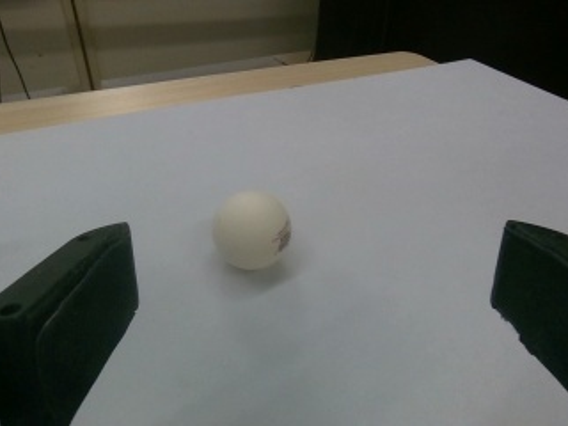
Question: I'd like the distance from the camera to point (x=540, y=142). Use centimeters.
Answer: 34.6

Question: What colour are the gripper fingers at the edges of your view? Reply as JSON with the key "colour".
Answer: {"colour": "black"}

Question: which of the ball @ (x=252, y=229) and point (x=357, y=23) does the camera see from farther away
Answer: point (x=357, y=23)

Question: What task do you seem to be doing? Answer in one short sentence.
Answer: I seem to be reaching to pick up a small white ball from the table.

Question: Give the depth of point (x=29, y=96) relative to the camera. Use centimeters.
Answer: 119.3

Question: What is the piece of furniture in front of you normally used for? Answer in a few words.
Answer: Working at or placing things on.

